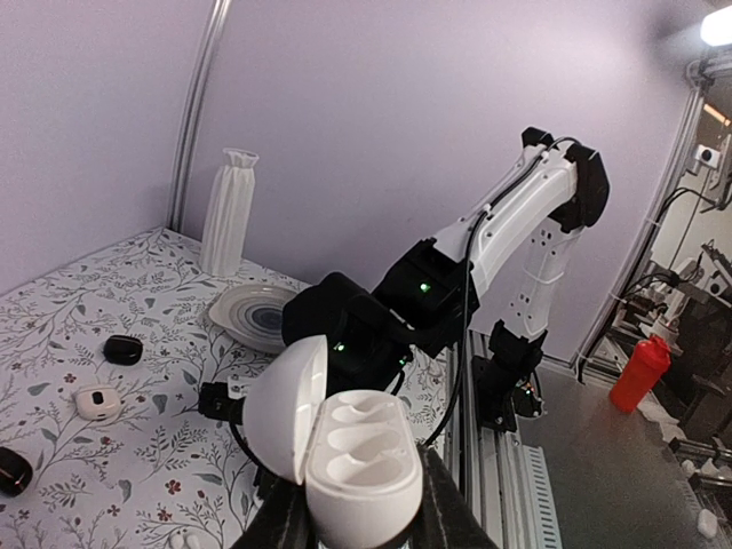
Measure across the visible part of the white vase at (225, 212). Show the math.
Physical size ≈ 7.8 cm
Edges: (208, 209), (249, 217)
Size in the image = √((249 - 208)² + (217 - 209)²) = 42 px
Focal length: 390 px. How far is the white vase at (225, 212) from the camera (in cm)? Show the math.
Depth = focal length · physical size / size in the image = 390 · 7.8 / 42 = 72.4 cm
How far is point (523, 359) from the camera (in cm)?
55.2
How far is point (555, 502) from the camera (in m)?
0.42
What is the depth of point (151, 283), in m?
0.63
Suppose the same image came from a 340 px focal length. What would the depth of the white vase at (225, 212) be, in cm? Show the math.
Depth = focal length · physical size / size in the image = 340 · 7.8 / 42 = 63.1 cm
